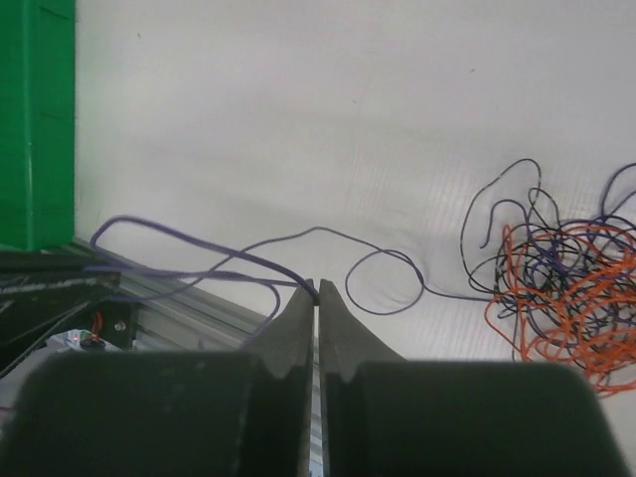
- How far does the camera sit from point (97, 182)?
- Roughly 51.0cm.
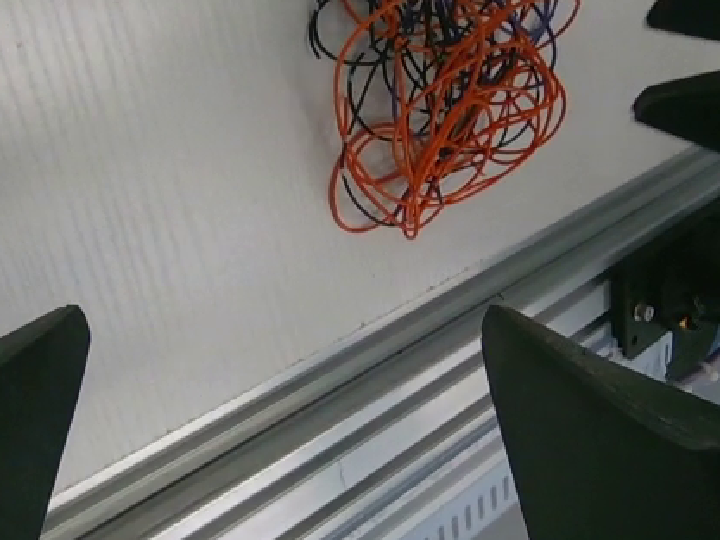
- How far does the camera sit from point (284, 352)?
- Roughly 29.5cm.
